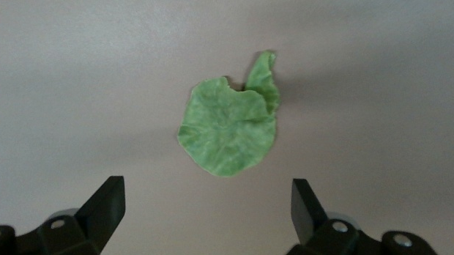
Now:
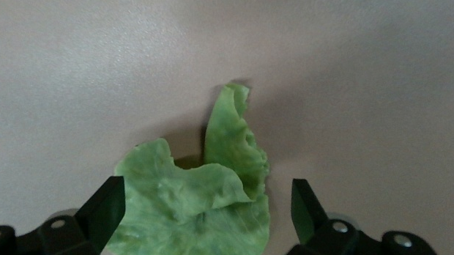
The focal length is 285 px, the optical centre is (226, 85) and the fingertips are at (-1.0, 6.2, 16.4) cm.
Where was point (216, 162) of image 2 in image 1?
[253, 89]
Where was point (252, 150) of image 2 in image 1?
[273, 87]
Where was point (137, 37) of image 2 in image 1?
[218, 21]
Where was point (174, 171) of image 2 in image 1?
[228, 94]
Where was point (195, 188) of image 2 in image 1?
[239, 104]
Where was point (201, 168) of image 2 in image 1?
[244, 92]
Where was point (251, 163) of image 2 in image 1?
[271, 94]
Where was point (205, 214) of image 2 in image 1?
[239, 124]
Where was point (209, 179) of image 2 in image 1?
[247, 99]
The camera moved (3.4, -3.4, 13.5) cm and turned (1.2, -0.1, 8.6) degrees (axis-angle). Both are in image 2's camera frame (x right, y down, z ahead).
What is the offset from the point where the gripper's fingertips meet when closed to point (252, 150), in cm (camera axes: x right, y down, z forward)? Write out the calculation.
Match in image 1: (273, 87)
Lens distortion: small
With the camera's turn undone = (273, 87) rotated by (-1.2, 0.1, -8.6) degrees = (274, 86)
Shift in y = 86 - 150 = -64 px
Pixels from centre = 86 - 85 = 1 px
Depth = (focal length * move down - pixels from centre * move ahead) / shift = (285 * (-3.4) - 1 * 13.5) / (-64) = (-969 - 13.5) / (-64) = -982.5 / (-64) = 15.4 cm
Right of the camera = (x - centre x) * depth / focal length = (252 - 226) * 15.4 / 285 = 1.4 cm
Down from the camera = (y - centre y) * depth / focal length = (150 - 85) * 15.4 / 285 = 3.5 cm
Offset = (right, down, depth) - fingertips = (1.4, 3.5, 15.4) - (-1.0, 6.2, 16.4) = (2.4, -2.7, -1.0) cm
Would closing now pinch that exact spot? no
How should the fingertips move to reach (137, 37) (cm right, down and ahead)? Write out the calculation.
Match in image 1: (218, 21)
Lens distortion: small
With the camera's turn undone = (218, 21) rotated by (-1.2, 0.1, -8.6) degrees = (210, 29)
Shift in x = 210 - 137 = 73 px
Pixels from centre = 210 - 226 = -16 px
Depth = (focal length * move right - pixels from centre * move ahead) / shift = (285 * 3.4 - (-16) * 13.5) / 73 = (969 - (-216)) / 73 = 1185 / 73 = 16.2 cm
Right of the camera = (x - centre x) * depth / focal length = (137 - 226) * 16.2 / 285 = -5.1 cm
Down from the camera = (y - centre y) * depth / focal length = (37 - 85) * 16.2 / 285 = -2.7 cm
Offset = (right, down, depth) - fingertips = (-5.1, -2.7, 16.2) - (-1.0, 6.2, 16.4) = (-4.1, -8.9, -0.2) cm
Would closing now pinch that exact spot? no
